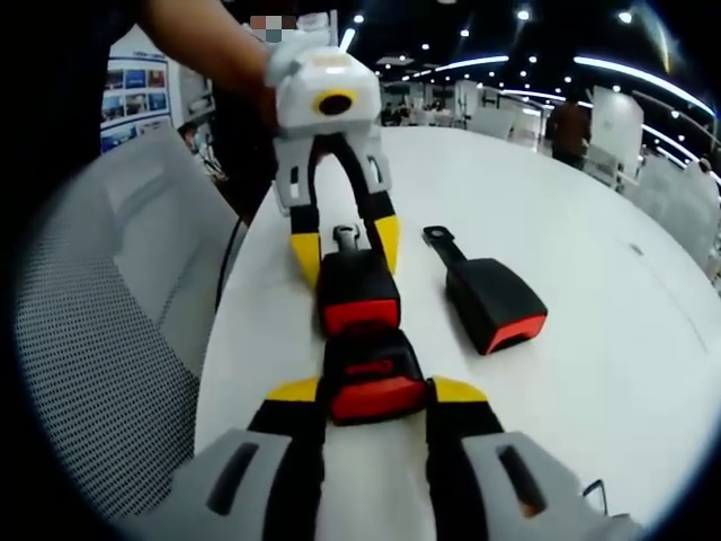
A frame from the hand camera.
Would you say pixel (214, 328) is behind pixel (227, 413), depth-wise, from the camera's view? Yep
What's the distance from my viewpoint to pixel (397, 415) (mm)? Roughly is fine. Approximately 103 mm
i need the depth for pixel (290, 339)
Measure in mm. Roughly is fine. Approximately 153 mm
